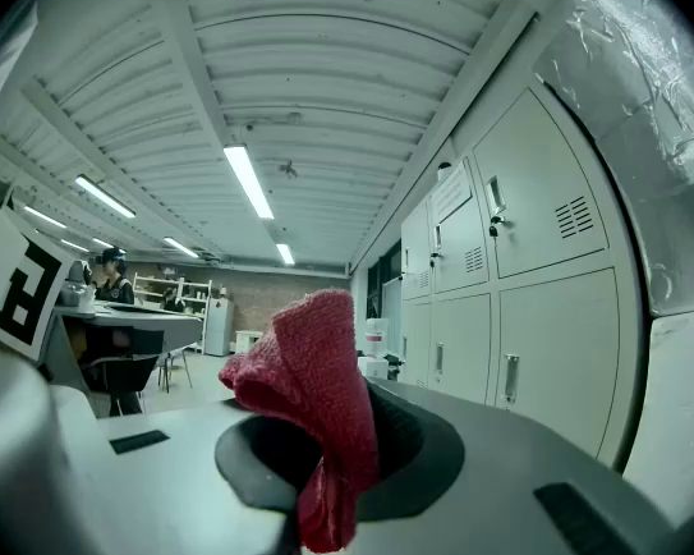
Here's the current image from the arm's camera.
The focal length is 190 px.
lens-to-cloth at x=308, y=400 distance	54 mm.
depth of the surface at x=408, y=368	818 mm.
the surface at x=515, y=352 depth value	322 mm.
